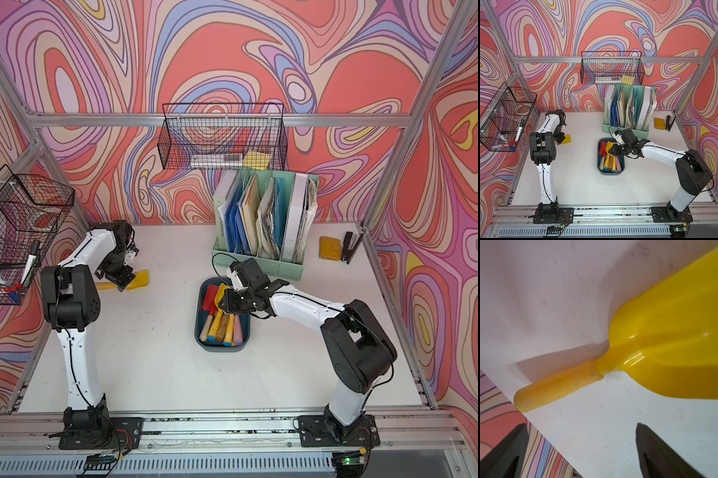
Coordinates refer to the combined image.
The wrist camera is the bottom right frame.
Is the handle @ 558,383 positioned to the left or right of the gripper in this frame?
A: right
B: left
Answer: B
